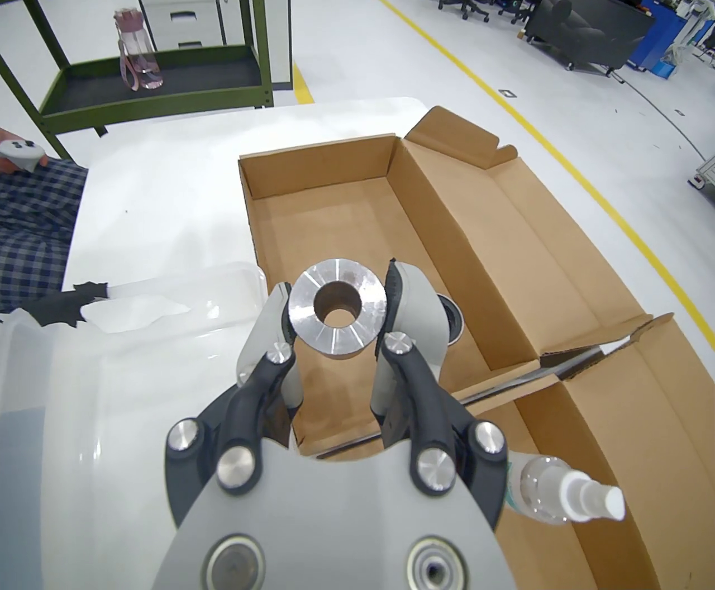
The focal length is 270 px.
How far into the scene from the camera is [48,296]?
0.188 m

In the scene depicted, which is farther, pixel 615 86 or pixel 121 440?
pixel 615 86

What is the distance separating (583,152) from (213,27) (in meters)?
2.451

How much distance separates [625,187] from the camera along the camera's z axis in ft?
5.055

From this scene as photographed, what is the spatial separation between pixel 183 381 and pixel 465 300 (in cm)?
30.8

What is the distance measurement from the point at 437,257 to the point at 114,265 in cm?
39.6

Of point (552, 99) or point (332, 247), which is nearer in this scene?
point (332, 247)

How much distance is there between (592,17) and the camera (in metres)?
2.095

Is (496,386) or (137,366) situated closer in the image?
(496,386)

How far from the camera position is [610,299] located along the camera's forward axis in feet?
1.125

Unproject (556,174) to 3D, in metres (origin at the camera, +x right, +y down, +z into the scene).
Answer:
(1.250, -0.651, 1.493)

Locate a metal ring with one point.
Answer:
(341, 334)

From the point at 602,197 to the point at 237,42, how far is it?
7.690 feet

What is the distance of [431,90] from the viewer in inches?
72.53

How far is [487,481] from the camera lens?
60mm

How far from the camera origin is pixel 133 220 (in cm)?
35.1

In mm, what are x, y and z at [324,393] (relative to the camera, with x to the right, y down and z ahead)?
(-21, 108, 262)

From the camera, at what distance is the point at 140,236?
0.340 meters

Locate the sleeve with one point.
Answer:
[450, 319]
